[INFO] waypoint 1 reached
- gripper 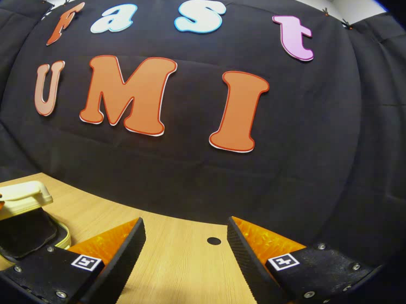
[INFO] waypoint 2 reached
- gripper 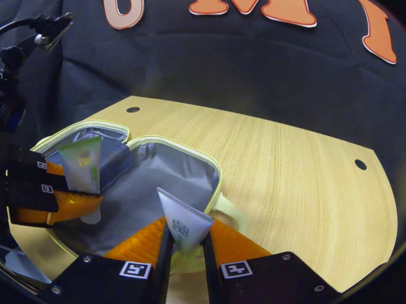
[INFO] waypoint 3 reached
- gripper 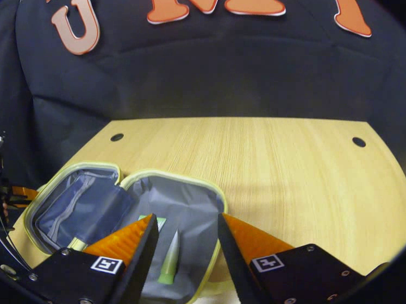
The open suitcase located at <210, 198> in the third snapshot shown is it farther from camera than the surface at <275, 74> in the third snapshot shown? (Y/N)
N
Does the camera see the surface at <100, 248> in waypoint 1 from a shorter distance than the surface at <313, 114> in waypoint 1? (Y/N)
Y
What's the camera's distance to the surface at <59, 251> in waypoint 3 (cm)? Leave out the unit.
5.8
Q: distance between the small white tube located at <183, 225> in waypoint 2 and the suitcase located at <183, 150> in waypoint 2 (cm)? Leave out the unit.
24.4
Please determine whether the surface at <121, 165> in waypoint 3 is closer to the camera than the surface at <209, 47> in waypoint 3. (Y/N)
N
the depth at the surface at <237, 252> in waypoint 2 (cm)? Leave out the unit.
8.6
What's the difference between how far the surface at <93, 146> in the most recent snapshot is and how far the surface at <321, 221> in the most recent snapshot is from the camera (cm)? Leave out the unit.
28.8
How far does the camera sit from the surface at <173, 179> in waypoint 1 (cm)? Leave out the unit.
62.3
